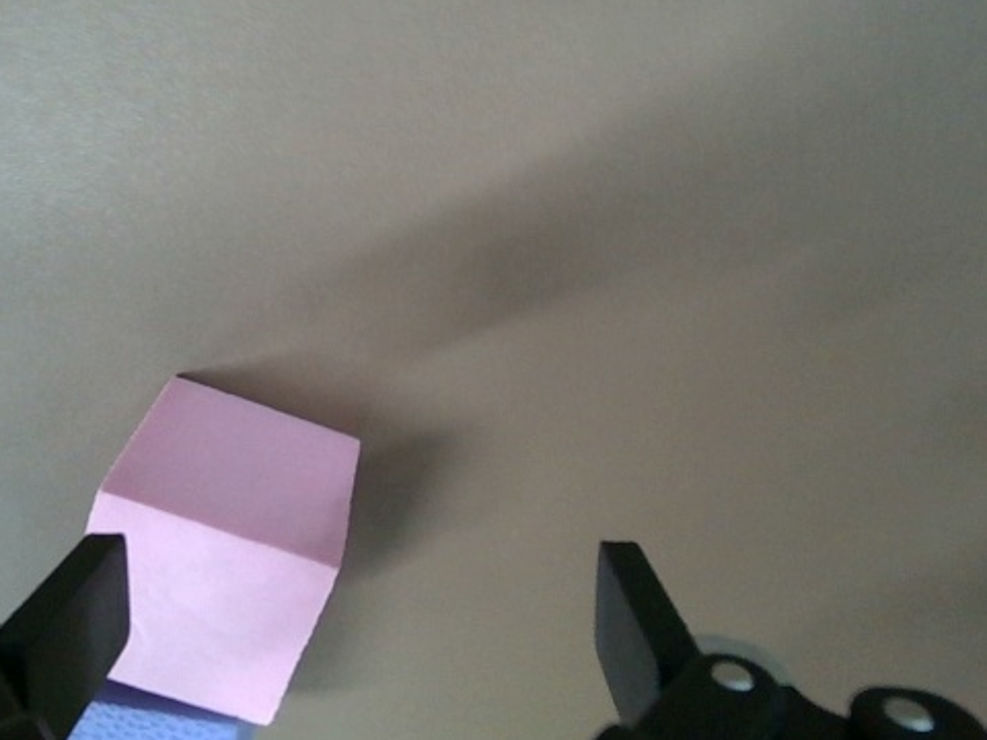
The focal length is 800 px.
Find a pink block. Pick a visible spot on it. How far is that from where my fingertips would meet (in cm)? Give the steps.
Where the fingertips would meet: pixel (363, 581), depth: about 16.4 cm
Pink block: pixel (233, 547), depth: about 19.6 cm
Forward = object depth - fingertip depth = 19.6 - 16.4 = 3.2 cm
Right of the fingertips: about -3.4 cm
Down from the fingertips: about 0.4 cm
Distance = sqrt(forward^2 + right^2 + down^2) = sqrt(3.2^2 + (-3.4)^2 + 0.4^2) = 4.7 cm
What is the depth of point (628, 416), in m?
0.24
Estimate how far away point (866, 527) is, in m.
0.26
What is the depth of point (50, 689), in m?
0.12
